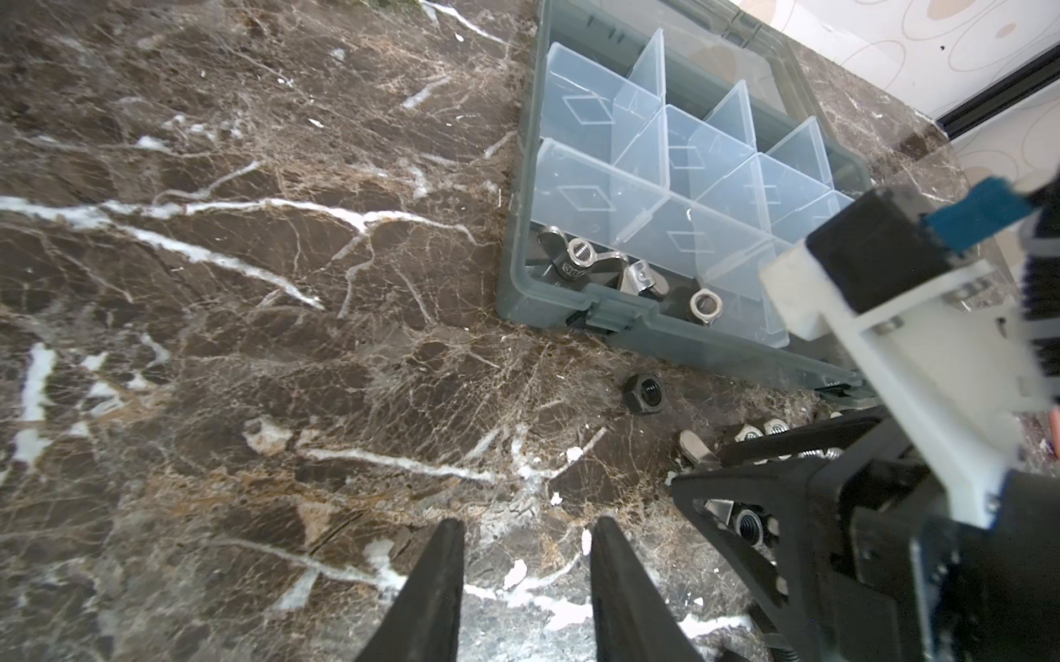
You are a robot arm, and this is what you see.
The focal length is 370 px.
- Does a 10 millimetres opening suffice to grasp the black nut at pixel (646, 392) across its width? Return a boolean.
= False
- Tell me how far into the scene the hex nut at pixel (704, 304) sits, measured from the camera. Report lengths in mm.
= 236
